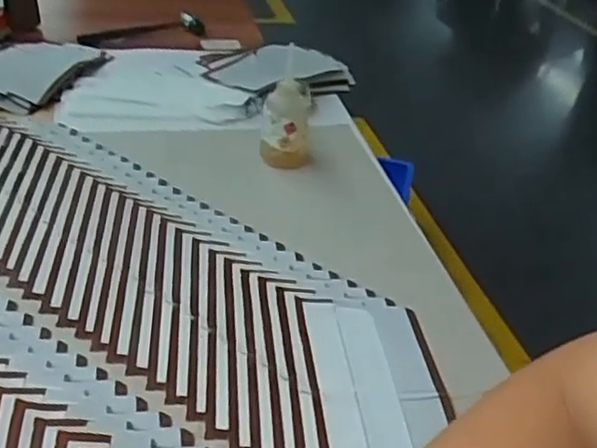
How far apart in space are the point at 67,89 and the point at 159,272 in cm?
48.2

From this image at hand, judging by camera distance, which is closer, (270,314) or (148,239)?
(270,314)

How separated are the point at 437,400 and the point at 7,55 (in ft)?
2.719

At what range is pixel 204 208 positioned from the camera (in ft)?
2.795

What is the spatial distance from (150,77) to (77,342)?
588 millimetres

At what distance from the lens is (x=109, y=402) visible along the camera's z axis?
590mm

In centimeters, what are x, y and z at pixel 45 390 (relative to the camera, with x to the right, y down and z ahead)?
(-21.6, 14.2, 59.0)

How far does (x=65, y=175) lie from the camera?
869 millimetres

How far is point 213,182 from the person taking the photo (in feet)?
3.673

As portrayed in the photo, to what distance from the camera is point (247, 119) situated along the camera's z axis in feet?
3.462

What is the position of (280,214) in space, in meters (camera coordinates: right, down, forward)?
(-0.032, -0.017, 1.223)

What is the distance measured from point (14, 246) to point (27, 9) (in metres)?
0.664

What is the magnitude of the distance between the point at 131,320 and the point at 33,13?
0.822 m

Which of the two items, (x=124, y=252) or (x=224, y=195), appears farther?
(x=224, y=195)

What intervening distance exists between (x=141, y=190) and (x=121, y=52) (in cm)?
45.7

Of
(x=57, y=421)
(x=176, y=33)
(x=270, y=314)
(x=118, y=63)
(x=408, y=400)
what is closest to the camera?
(x=57, y=421)

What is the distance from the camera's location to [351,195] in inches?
47.18

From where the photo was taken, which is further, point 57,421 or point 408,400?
point 408,400

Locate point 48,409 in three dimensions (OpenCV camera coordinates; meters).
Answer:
(-0.206, 0.153, 0.570)

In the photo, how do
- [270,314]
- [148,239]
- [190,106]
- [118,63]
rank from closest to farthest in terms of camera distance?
[270,314] → [148,239] → [190,106] → [118,63]

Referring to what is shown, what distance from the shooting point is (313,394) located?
1.988 ft

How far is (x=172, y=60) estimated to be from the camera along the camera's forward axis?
3.907 feet

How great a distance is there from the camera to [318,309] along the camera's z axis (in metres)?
0.711
